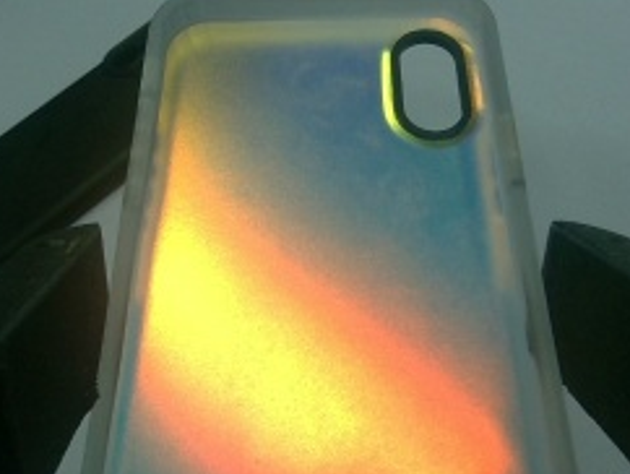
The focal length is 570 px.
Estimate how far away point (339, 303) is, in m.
0.084
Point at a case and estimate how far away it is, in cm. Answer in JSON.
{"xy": [326, 444], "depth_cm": 7.6}
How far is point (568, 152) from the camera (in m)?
0.200
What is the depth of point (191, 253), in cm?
8.8
